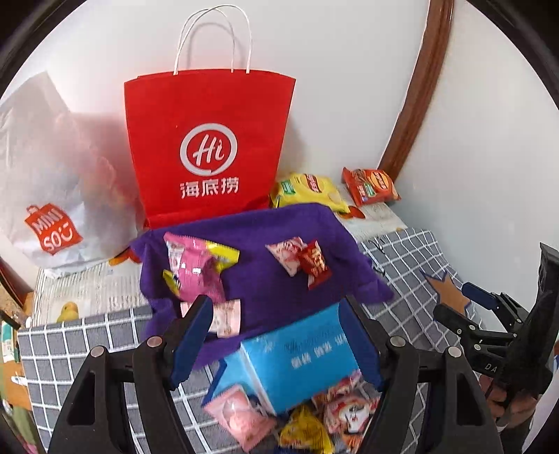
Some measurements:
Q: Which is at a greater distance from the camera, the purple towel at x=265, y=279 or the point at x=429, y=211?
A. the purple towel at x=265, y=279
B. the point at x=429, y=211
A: B
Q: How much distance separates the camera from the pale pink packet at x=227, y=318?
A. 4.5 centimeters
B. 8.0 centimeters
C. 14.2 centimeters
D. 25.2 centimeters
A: D
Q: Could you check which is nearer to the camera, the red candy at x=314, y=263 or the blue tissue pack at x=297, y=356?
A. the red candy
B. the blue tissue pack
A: B
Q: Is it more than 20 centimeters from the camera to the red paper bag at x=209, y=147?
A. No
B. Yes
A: B
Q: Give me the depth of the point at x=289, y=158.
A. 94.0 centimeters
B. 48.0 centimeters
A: B
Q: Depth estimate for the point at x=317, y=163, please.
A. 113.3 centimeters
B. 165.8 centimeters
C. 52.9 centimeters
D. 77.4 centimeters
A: C
